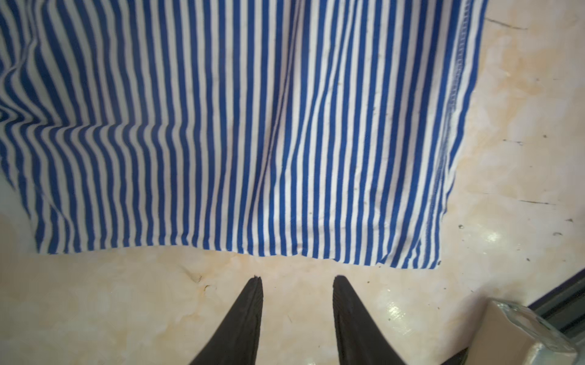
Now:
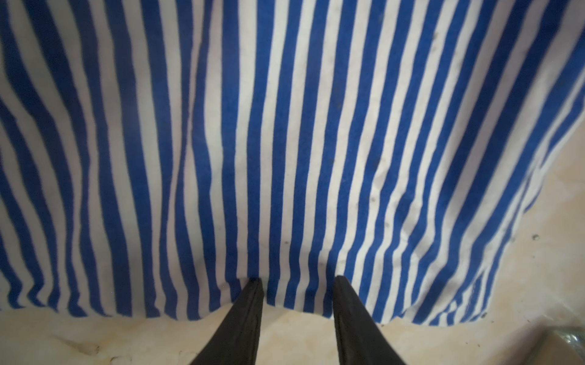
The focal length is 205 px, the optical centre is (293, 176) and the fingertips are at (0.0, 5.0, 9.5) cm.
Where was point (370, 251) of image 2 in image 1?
[358, 220]
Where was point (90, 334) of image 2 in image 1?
[199, 267]
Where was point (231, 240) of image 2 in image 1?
[282, 214]
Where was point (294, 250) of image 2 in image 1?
[315, 218]
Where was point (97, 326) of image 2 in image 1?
[204, 263]
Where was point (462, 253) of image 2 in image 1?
[412, 219]
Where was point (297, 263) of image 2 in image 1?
[317, 227]
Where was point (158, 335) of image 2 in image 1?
[234, 272]
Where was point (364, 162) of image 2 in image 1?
[348, 169]
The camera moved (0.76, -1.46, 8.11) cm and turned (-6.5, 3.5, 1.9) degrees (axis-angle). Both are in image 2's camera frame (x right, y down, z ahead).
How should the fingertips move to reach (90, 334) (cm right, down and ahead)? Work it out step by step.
Same point in image 1: (199, 267)
Lens distortion: small
Without the rotation = (199, 267) rotated by (6.5, -3.5, -1.9) degrees = (191, 246)
Shift in x = 191 − 90 = 101 px
Pixels from centre = 191 − 293 = -102 px
Depth = (focal length × move right − pixels from centre × move ahead) ÷ shift = (205 × 0.76 − (-102) × 8.11) ÷ 101 = (155.8 − (-827.22)) ÷ 101 = 983.02 ÷ 101 = 9.7 cm
Right of the camera ≈ -9.7 cm
Down from the camera ≈ 7.1 cm
From the fingertips = (right, down, depth) − fingertips = (-9.7, 7.1, 9.7) − (0.0, 5.0, 9.5) = (-9.7, 2.1, 0.2) cm
If I closed now, would that point be between the fingertips? no
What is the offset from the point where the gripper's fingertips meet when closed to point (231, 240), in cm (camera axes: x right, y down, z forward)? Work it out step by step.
Same point in image 1: (282, 214)
Lens distortion: small
Without the rotation = (282, 214) rotated by (6.5, -3.5, -1.9) degrees = (270, 191)
Shift in y = 191 − 240 = -49 px
Pixels from centre = 191 − 176 = 15 px
Depth = (focal length × move down − pixels from centre × move ahead) ÷ shift = (205 × (-1.46) − 15 × 8.11) ÷ (-49) = (-299.3 − 121.65) ÷ (-49) = -420.95 ÷ (-49) = 8.6 cm
Right of the camera ≈ -2.6 cm
Down from the camera ≈ 2.5 cm
From the fingertips = (right, down, depth) − fingertips = (-2.6, 2.5, 8.6) − (0.0, 5.0, 9.5) = (-2.6, -2.5, -0.9) cm
If I closed now, would that point be between the fingertips? no
